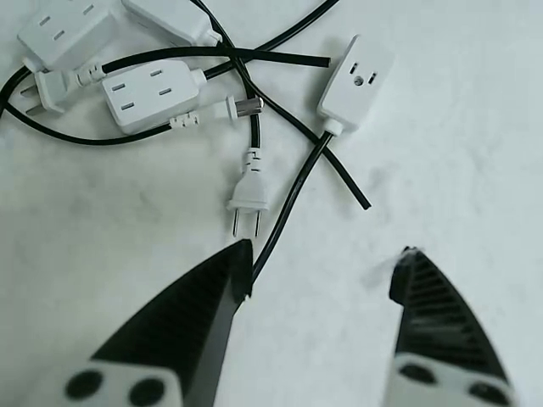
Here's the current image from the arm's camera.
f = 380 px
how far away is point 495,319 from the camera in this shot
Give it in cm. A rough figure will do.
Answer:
Point 495,319 sits about 22 centimeters away.
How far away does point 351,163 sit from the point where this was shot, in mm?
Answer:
I'd estimate 230 millimeters.
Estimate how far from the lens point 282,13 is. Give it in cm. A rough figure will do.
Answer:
Maybe 24 centimeters.
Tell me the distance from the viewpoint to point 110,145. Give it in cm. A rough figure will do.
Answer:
The depth is 22 centimeters.
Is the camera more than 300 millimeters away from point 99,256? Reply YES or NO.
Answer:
NO.
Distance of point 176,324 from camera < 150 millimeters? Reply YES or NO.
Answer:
YES.
